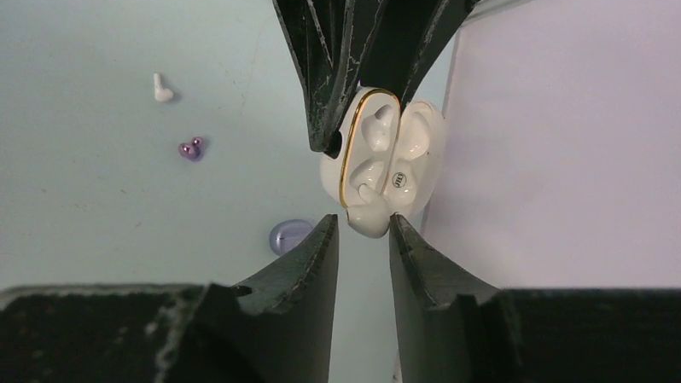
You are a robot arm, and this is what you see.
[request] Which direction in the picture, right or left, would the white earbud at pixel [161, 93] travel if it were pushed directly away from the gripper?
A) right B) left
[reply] B
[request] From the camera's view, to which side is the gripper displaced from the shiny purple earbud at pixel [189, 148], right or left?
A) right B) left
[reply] A
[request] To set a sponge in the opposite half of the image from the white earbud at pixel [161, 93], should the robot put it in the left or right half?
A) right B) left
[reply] A
